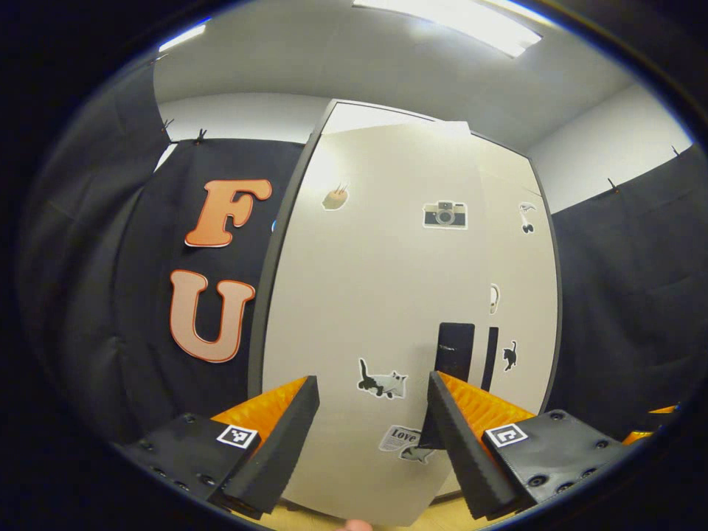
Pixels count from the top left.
<question>Determine whether the surface at (344, 349) or the surface at (345, 226) is closer to the camera.
a: the surface at (345, 226) b: the surface at (344, 349)</question>
<answer>b</answer>
<question>How far into the scene is the surface at (273, 217), counting from the camera?
a: 156.8 cm b: 308.8 cm c: 40.4 cm d: 79.6 cm</question>
<answer>d</answer>
<question>Find the real distance, not the image one, between the surface at (344, 349) and the surface at (273, 217).
a: 66.9 cm b: 35.9 cm</question>
<answer>a</answer>
